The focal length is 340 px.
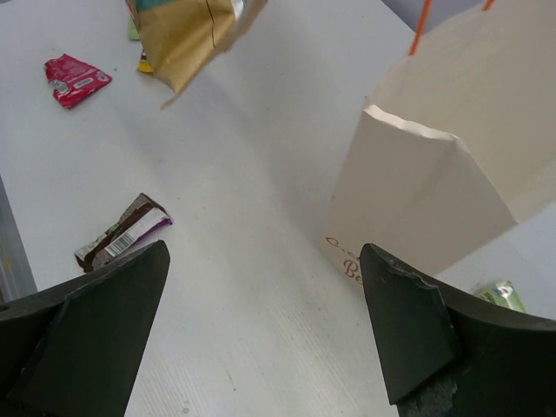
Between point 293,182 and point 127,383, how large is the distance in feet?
1.267

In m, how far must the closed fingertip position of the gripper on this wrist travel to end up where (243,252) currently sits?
0.290

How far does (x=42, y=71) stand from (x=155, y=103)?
0.667ft

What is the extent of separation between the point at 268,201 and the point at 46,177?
1.026 ft

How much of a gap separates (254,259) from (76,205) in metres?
0.252

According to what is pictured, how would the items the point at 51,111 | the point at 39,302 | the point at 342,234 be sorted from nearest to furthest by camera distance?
the point at 39,302, the point at 342,234, the point at 51,111

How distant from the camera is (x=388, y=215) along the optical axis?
0.893 ft

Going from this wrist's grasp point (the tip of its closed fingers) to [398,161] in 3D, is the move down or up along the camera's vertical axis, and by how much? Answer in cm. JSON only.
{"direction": "up", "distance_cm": 5.1}

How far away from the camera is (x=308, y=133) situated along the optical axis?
51.1 cm

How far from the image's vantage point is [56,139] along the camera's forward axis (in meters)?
0.497

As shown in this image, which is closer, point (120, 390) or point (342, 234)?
point (120, 390)

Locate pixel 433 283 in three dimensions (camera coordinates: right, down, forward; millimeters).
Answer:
(45, 20, 98)

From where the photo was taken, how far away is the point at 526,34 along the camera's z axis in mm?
275

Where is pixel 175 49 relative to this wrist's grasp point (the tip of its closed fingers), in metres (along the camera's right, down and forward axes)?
(-0.054, -0.112, 0.048)

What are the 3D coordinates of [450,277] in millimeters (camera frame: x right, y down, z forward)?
(218, 81, 428)

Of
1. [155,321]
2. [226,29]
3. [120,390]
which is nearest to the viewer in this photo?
[120,390]

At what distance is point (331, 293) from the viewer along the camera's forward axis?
1.366 feet

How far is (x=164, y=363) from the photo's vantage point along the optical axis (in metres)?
0.381

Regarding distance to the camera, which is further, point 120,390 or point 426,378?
point 120,390

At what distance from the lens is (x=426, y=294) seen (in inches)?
3.49

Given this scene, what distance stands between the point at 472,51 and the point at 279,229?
28.0 cm

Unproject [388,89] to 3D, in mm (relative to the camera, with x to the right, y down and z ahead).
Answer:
(72, -81, 222)

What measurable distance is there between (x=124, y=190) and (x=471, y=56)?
0.428 m

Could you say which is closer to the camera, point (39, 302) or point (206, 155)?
point (39, 302)

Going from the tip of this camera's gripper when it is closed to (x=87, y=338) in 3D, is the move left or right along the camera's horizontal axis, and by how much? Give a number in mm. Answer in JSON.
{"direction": "left", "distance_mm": 43}

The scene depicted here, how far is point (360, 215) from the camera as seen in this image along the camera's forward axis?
304 mm

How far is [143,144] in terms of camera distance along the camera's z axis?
1.631 feet
